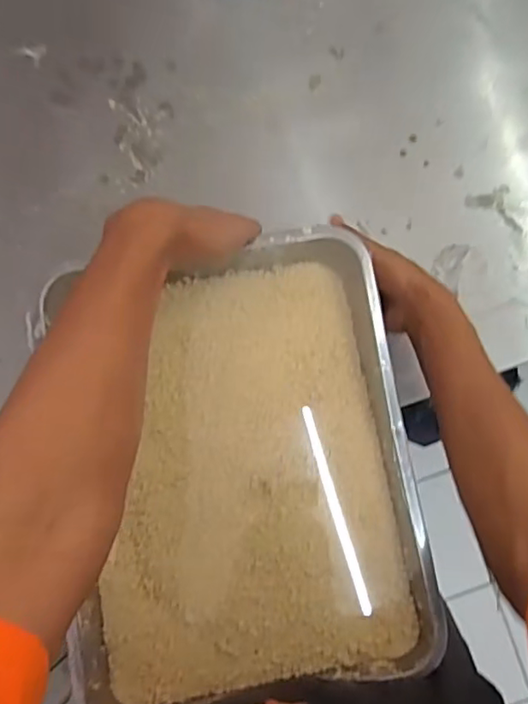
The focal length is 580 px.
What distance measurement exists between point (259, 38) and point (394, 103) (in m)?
0.17

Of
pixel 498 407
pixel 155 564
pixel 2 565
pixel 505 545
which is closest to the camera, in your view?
pixel 2 565

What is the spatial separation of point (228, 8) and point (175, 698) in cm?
71.0

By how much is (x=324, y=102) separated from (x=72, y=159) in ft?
0.95

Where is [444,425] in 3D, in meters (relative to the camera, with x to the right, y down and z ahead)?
(0.151, 0.063, 0.463)

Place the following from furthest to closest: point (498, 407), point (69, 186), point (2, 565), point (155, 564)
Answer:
point (69, 186) → point (155, 564) → point (498, 407) → point (2, 565)

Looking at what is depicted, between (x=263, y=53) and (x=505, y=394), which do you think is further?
(x=263, y=53)

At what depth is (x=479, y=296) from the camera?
636 mm

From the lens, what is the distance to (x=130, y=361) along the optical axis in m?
0.37

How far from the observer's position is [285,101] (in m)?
0.68

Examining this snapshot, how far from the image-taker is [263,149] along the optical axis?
2.229 ft

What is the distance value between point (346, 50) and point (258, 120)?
0.417 ft

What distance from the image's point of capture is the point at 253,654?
17.96 inches

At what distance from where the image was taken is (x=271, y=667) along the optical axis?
45.2 cm

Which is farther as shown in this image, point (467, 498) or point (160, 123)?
point (160, 123)

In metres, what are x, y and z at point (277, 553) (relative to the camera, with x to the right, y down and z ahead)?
(0.013, 0.171, 0.472)

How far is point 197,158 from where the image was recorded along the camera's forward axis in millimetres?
681

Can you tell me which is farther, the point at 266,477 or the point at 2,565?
the point at 266,477

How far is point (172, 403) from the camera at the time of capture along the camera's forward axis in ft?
1.66

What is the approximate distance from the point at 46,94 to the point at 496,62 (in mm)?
506

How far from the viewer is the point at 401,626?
45.4 centimetres

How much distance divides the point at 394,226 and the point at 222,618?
17.60 inches

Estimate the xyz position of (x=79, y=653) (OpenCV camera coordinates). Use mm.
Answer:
(-141, 236, 444)
